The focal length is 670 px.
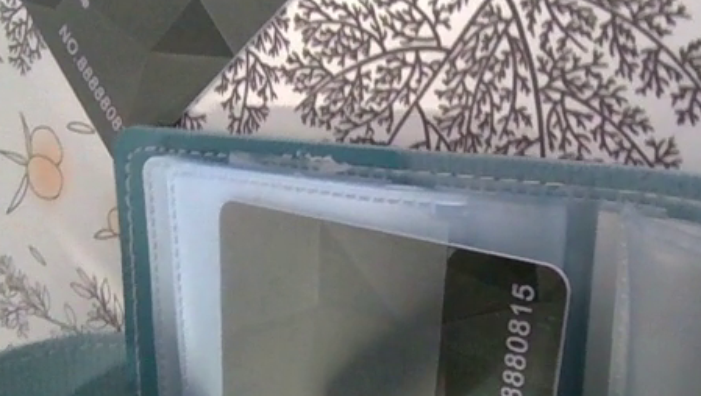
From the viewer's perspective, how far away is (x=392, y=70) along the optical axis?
99mm

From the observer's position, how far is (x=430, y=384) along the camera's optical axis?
8.6 centimetres

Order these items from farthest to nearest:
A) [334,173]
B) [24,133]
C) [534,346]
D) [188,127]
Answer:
1. [24,133]
2. [188,127]
3. [334,173]
4. [534,346]

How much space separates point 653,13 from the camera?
0.08m

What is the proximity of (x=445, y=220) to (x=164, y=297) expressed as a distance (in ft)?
0.19

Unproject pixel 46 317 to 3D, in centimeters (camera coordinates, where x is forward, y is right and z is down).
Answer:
(15.1, -6.6, 2.6)

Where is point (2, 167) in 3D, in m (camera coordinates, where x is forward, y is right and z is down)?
(0.151, -0.074, -0.006)

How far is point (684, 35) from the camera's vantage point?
0.08 meters

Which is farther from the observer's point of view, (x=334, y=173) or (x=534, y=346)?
(x=334, y=173)

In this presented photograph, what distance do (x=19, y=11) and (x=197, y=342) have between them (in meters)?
0.08

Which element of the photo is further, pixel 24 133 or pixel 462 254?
pixel 24 133

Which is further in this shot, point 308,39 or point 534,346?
point 308,39

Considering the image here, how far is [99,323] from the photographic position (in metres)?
0.14

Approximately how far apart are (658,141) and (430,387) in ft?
0.14

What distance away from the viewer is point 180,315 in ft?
0.38

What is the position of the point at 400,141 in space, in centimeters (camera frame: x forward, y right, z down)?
(9.9, 0.8, -0.8)

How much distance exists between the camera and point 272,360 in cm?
10.3

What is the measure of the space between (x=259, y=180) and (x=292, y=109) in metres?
0.01

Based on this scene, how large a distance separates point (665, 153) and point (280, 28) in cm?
6.1

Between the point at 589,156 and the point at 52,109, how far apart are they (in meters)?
0.11

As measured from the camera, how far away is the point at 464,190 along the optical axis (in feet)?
0.28

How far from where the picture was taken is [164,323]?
0.12 metres

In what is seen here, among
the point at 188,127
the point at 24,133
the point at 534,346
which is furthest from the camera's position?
the point at 24,133
